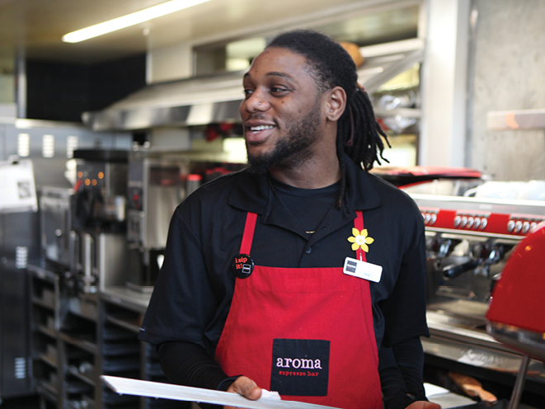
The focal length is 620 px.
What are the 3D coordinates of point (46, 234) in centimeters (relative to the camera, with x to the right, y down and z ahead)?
(-164, 22, 448)

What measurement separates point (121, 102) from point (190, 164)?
188cm

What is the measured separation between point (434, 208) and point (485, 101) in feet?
3.50

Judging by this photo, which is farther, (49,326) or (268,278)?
(49,326)

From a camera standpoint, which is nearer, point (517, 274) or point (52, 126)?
point (517, 274)

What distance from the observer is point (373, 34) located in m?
3.86

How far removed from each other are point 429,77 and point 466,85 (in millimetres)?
186

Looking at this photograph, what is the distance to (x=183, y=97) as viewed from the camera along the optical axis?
4.24 m

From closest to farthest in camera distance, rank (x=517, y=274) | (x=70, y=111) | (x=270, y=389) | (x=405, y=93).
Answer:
(x=517, y=274)
(x=270, y=389)
(x=405, y=93)
(x=70, y=111)

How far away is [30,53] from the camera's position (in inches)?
234

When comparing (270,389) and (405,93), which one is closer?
(270,389)

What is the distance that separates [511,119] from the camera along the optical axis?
2361mm

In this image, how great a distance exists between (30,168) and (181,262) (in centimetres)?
303

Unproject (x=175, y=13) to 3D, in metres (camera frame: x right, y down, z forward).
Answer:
(-0.61, -1.20, 3.88)

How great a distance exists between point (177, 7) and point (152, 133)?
1892 mm

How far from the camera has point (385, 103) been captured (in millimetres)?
3177

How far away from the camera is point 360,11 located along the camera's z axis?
3493mm

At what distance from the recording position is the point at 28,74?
672cm

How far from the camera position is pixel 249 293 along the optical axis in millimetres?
1340

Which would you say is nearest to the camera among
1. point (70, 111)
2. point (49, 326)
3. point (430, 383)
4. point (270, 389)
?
point (270, 389)

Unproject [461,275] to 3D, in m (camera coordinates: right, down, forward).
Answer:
(0.69, 0.26, 2.23)

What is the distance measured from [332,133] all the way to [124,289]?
2322 mm

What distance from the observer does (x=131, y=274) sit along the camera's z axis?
3489 mm
